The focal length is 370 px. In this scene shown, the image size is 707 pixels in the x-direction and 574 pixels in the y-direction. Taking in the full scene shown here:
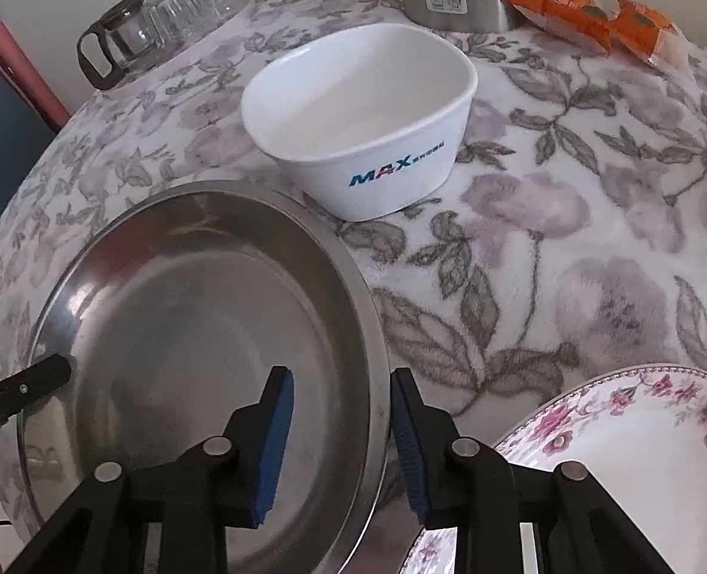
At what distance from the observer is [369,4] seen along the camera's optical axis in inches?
12.63

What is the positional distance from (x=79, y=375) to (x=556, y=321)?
0.276 m

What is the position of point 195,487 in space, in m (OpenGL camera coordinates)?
(-0.032, -0.042, -0.063)

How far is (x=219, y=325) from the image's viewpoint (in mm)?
182

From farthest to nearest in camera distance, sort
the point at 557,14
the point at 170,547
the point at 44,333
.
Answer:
the point at 557,14, the point at 44,333, the point at 170,547

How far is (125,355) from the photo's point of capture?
0.625 feet

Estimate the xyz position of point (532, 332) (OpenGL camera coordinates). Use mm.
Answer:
(77, -20, -145)

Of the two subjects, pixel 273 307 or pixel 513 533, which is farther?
pixel 273 307

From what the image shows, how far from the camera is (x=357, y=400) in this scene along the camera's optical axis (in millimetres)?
139

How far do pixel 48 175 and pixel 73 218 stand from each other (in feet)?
0.591

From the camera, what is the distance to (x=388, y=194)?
0.169 meters

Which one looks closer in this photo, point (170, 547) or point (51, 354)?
point (170, 547)

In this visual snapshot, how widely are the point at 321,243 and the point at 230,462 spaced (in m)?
0.096

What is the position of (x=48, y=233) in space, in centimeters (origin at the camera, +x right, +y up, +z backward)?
(-31.6, 5.5, -28.4)

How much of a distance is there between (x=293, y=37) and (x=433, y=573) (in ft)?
1.416

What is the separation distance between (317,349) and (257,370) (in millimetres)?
31

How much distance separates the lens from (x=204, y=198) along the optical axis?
0.183 metres

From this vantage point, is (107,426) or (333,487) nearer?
(333,487)

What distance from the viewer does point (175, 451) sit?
0.526ft

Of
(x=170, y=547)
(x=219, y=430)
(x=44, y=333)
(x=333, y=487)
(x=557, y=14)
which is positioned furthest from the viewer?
(x=557, y=14)

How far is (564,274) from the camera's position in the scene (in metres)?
0.151

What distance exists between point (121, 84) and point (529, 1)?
1.667 ft

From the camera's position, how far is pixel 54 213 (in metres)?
0.296
